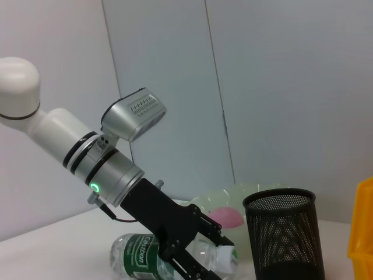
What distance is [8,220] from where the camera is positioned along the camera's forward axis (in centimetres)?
82.4

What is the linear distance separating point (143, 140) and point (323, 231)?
21.79 inches

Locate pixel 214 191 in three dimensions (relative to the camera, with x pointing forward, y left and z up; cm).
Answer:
(68.1, -4.6, -9.8)

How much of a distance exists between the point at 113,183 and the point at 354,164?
356mm

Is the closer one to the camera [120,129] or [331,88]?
[120,129]

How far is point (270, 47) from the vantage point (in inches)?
23.57

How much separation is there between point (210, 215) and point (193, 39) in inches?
14.93

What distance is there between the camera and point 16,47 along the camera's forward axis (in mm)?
840

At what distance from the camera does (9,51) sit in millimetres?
830

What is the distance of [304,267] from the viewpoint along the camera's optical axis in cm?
38.1

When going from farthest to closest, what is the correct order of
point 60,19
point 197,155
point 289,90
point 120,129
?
point 60,19 > point 197,155 > point 289,90 > point 120,129

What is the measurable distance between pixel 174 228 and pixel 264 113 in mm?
315

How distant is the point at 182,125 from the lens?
0.821 meters

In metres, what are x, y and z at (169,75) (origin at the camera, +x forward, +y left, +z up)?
(0.820, 0.049, 0.152)

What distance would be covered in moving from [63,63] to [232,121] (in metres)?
0.488

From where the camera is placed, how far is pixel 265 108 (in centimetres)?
62.9

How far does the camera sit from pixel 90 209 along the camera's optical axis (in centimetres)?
94.6

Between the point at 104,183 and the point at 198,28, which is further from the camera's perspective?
the point at 198,28

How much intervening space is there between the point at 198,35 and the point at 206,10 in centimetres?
5.0

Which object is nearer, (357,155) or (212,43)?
(357,155)

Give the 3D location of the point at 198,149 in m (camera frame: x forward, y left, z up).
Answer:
(0.793, -0.019, -0.020)

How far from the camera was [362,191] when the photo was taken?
34.9 centimetres

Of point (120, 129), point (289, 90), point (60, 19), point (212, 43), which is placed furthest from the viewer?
point (60, 19)
